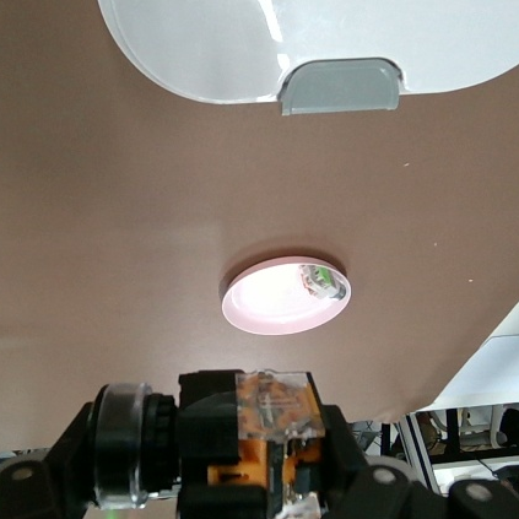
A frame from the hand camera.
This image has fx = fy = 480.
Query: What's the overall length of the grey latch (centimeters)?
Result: The estimate for the length of the grey latch is 6.6cm.
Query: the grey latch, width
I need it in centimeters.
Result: To grasp the grey latch, the gripper must open about 2.7cm.
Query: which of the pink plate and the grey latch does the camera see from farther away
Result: Given the pink plate and the grey latch, the farther one from the lens is the pink plate.
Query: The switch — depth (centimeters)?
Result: Seen from the camera, the switch lies at a depth of 13.0cm.
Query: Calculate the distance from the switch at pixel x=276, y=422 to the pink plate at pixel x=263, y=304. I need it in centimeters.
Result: From the switch to the pink plate it is 56.4cm.
